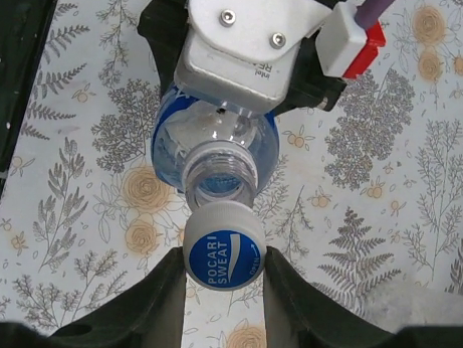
Exceeds 2.5 inches in width: the blue-topped white cap?
=> no
Which of these is closer to the viewer: the blue-topped white cap or the bottle?
=> blue-topped white cap
In three-dimensional space, how far apart are the bottle at pixel (x=214, y=152) and the blue-topped white cap at pixel (x=225, y=247), in inches? Just the number.
=> 1.6
